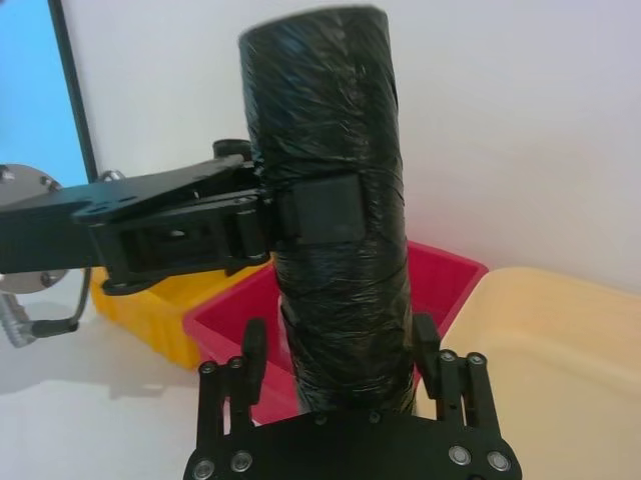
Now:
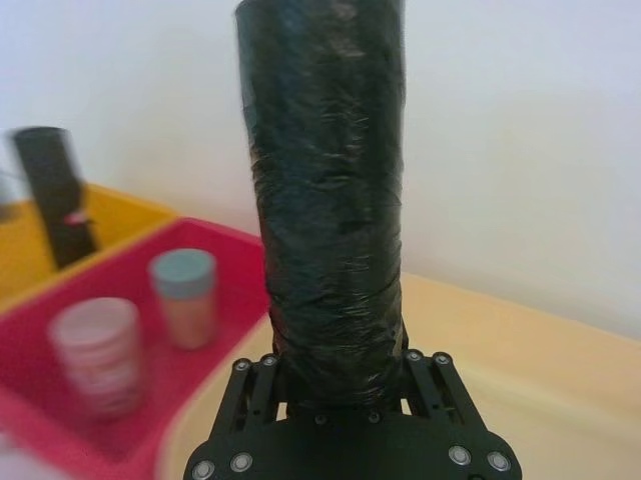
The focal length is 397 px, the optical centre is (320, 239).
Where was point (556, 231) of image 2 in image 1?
out of view
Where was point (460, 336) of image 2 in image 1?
[622, 345]
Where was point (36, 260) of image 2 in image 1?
hidden
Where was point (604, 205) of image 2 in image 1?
out of view
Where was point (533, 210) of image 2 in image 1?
out of view
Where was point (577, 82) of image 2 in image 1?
out of view
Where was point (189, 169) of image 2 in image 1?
hidden
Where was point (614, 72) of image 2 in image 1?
out of view
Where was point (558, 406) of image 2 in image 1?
out of view
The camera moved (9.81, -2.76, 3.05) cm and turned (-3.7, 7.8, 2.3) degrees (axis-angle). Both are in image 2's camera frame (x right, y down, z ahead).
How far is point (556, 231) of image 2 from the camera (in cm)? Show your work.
Same point in image 1: out of view, so can't triangulate
Estimated depth ≈ 34.0 cm
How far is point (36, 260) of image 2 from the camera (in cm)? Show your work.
Same point in image 1: hidden, so can't triangulate
Estimated depth ≈ 45.9 cm
